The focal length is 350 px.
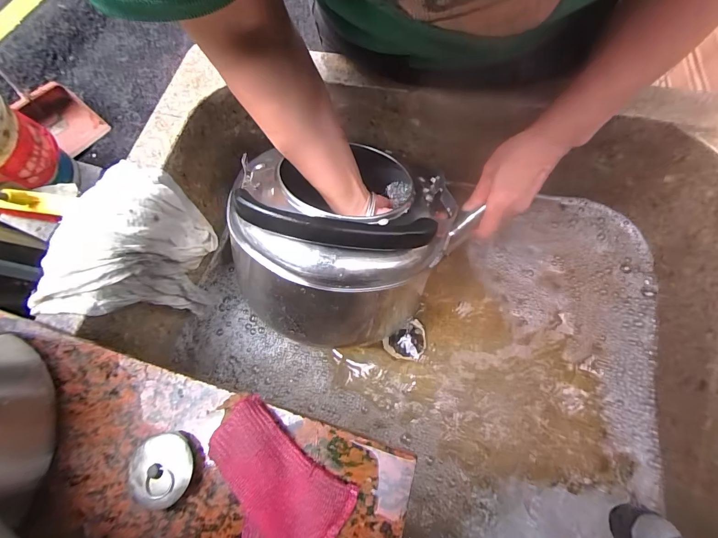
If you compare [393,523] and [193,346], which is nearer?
[393,523]

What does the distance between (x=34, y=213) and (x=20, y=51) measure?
0.868 meters

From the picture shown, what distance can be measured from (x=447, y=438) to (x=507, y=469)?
6.6 cm

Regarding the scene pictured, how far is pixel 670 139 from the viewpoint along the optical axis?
13.36 inches

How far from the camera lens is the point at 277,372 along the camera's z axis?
1.402 ft

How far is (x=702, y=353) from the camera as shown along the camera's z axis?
319 millimetres

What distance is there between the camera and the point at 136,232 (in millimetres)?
337

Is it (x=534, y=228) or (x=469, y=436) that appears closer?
(x=469, y=436)

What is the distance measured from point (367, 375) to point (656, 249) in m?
0.368

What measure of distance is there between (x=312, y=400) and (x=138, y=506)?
0.645 feet

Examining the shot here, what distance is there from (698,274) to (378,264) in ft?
1.030

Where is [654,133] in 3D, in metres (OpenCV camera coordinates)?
(0.286, -0.132, 0.342)

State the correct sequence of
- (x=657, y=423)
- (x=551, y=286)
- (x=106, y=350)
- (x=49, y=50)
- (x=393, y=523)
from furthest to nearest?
(x=49, y=50), (x=551, y=286), (x=657, y=423), (x=106, y=350), (x=393, y=523)

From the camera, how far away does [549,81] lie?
335 mm

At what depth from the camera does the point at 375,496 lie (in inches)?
9.13

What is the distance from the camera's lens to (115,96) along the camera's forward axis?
55.84 inches

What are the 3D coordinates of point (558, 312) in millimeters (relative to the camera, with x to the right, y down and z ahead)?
(240, 52, 423)

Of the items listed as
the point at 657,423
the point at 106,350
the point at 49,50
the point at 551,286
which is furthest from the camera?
the point at 49,50

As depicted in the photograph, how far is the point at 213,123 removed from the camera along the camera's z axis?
42.2 cm

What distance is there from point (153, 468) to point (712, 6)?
478 millimetres

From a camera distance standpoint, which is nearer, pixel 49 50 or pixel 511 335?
pixel 511 335

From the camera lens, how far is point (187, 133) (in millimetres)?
391

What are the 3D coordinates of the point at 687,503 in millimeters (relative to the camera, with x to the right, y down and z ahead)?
(280, 200, 300)
